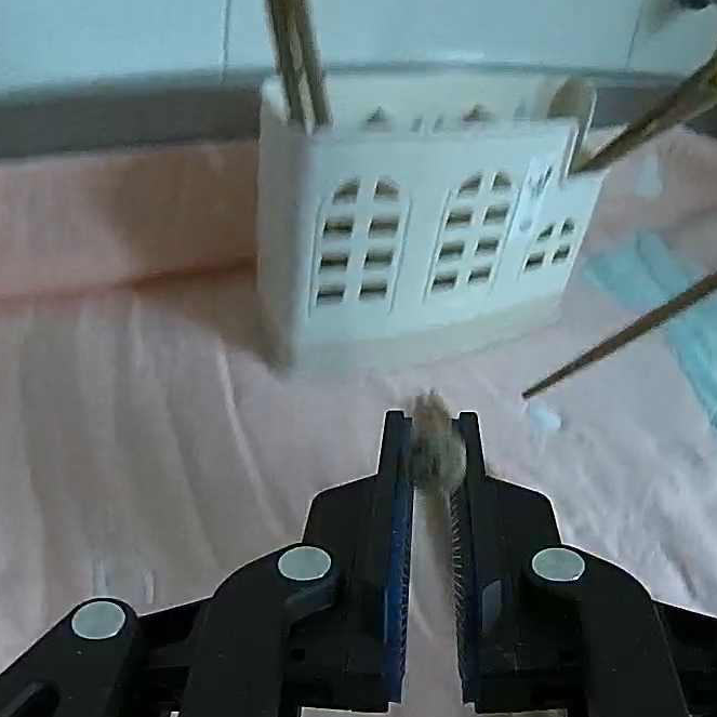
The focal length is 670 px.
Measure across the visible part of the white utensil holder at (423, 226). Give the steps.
Physical size: about 15.6 cm
Opposite edges: (429, 75), (432, 358)
Size in pixels = sqrt((432 - 429)^2 + (358 - 75)^2) = 283 px
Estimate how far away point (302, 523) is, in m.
0.27
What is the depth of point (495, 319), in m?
0.39
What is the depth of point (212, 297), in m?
0.38
